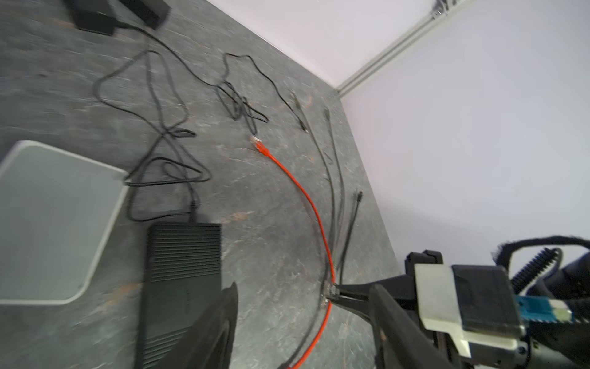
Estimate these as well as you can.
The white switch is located 19 cm from the end effector's fingertips.
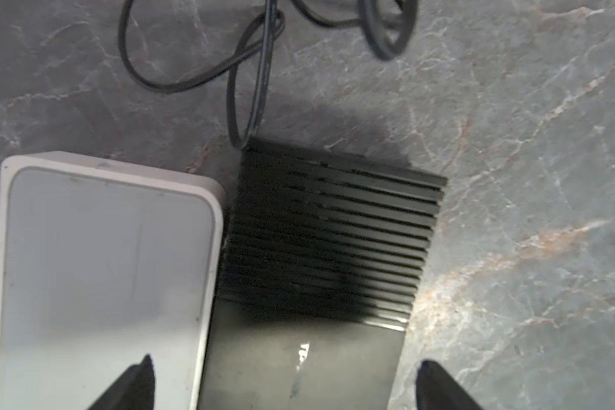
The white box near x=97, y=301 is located 6 cm from the end effector's fingertips.
